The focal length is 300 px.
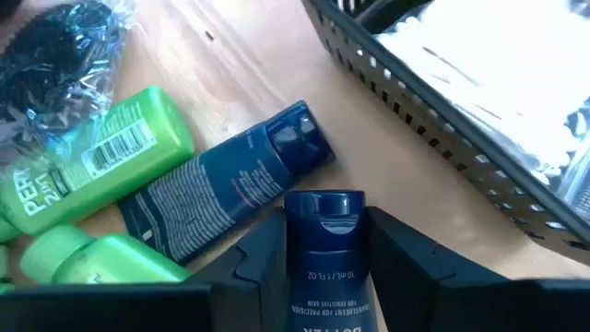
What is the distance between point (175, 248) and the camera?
124mm

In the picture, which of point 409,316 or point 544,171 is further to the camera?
point 544,171

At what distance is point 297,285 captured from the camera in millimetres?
90

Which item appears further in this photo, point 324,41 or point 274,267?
point 324,41

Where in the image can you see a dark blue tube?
[322,249]

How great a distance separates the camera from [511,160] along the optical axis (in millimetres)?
87

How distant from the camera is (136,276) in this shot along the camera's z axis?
107 millimetres

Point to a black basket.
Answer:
(442, 120)

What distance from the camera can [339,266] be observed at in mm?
88

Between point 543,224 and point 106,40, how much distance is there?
207 millimetres

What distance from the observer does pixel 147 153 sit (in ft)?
0.409

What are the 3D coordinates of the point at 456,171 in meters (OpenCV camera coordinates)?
(0.067, 0.002, 0.128)

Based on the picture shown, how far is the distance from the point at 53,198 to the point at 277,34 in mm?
126

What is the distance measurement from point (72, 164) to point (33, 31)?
94 millimetres

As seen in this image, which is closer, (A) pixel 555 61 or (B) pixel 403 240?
(B) pixel 403 240

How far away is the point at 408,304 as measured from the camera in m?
0.069

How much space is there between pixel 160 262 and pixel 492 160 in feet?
0.394

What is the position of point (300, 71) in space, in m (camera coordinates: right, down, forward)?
(0.000, -0.047, 0.148)

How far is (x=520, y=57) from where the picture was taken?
0.112 metres
